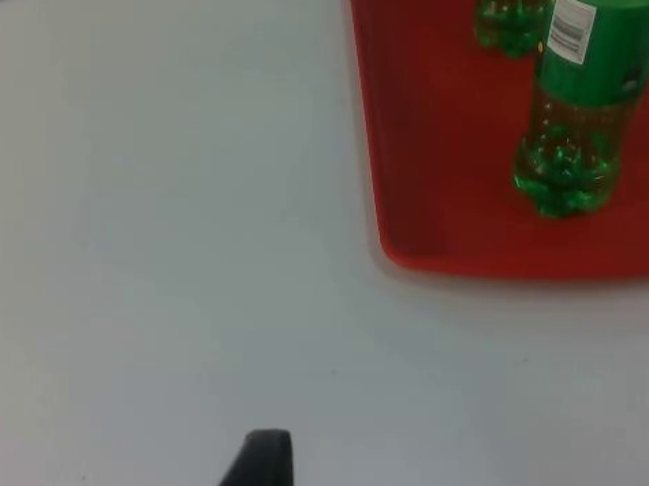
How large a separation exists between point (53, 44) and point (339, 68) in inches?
9.01

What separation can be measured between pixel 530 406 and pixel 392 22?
341 mm

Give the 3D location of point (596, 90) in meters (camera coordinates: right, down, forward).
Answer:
(0.140, -0.079, 0.438)

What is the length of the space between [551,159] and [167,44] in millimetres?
319

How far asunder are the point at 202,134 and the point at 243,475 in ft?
1.65

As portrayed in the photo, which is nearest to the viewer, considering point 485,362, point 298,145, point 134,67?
point 485,362

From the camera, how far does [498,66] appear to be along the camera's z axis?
2.016 ft

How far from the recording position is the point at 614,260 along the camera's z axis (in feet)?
1.55

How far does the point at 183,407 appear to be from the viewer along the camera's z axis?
0.45m

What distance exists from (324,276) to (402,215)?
6.4 centimetres

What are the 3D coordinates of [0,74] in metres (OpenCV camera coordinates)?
(-0.246, -0.128, 0.641)

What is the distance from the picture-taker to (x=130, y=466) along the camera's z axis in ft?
1.39

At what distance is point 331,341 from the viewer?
468mm

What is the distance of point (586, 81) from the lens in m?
0.44

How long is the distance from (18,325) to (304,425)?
0.592ft

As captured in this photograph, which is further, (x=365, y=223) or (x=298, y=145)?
(x=298, y=145)

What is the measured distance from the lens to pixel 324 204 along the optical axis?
0.54m

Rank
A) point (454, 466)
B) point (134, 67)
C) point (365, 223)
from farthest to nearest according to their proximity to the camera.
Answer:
1. point (134, 67)
2. point (365, 223)
3. point (454, 466)

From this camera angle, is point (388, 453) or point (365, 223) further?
point (365, 223)

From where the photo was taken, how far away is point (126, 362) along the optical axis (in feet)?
1.53

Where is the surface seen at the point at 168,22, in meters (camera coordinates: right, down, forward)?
(-0.125, -0.177, 0.676)

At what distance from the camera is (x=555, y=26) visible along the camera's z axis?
424 millimetres

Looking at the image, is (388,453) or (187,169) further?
(187,169)
